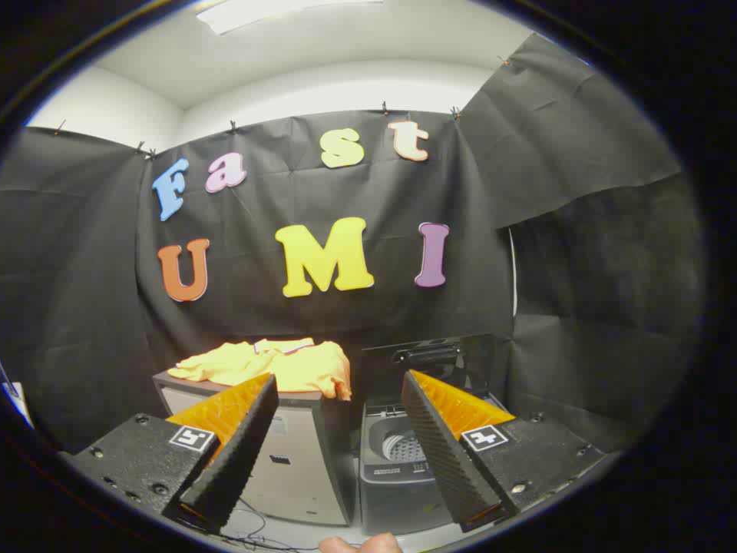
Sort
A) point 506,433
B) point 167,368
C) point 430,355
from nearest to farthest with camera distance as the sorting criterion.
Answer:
point 506,433 < point 430,355 < point 167,368

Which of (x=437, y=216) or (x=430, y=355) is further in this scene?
(x=437, y=216)

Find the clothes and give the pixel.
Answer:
(275, 365)

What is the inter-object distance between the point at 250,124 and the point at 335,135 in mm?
454

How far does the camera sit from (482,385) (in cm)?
57.1

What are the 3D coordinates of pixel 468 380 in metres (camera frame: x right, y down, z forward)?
(0.279, 0.318, 0.574)

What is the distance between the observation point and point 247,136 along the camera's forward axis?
34.15 inches

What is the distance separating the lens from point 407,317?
96.7 centimetres

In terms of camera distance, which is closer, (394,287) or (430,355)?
(430,355)

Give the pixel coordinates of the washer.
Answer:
(394, 476)

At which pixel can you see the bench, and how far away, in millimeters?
[299, 453], 337 millimeters

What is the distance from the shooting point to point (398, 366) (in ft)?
1.90

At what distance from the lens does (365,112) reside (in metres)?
0.91

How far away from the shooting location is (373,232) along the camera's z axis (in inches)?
36.39

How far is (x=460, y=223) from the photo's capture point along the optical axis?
37.55 inches

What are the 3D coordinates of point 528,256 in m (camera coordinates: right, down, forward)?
(0.627, -0.092, 0.811)

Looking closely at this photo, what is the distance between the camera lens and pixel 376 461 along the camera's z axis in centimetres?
38.6

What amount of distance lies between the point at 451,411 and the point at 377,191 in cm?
94.3

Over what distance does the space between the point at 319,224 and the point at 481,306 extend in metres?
0.75

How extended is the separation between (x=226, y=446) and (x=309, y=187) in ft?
3.25
